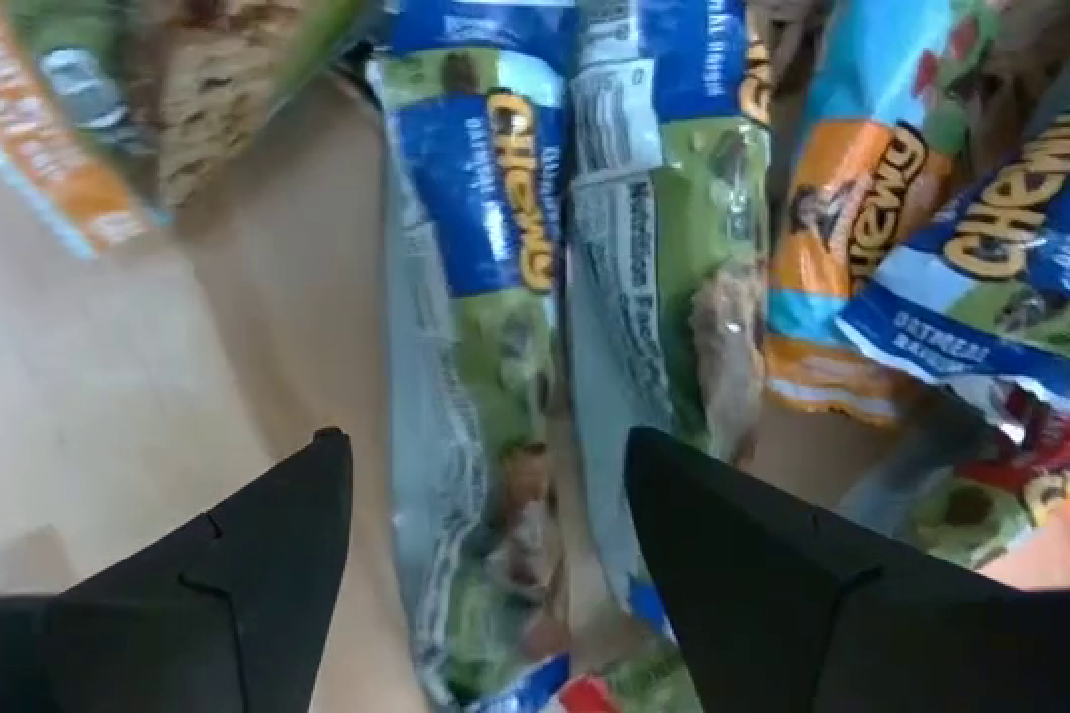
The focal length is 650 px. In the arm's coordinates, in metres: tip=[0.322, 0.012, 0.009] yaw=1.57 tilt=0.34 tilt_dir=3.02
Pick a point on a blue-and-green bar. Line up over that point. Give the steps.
Blue-and-green bar: pixel (480, 357)
Spot straight below the gripper: (507, 462)
Offset right in the picture ≈ -0.004 m
Offset up in the picture ≈ 0.017 m
Picture right, in the arm's axes = (cos(yaw), sin(yaw)) = (cos(1.57), sin(1.57)) = (0.001, 1.000)
Picture up, in the arm's axes = (-sin(yaw), cos(yaw)) = (-1.000, 0.001)
Move = offset right × picture right + offset up × picture up = -0.004 × (0.001, 1.000) + 0.017 × (-1.000, 0.001) = (-0.017, -0.004) m
Goal = tip + move = (0.322, 0.012) + (-0.017, -0.004) = (0.305, 0.008) m
Length of the move = √((-0.017)² + (-0.004)²) = 0.017 m
Lined up before moving (within 0.02 m)? 0.017 < 0.02, so yes
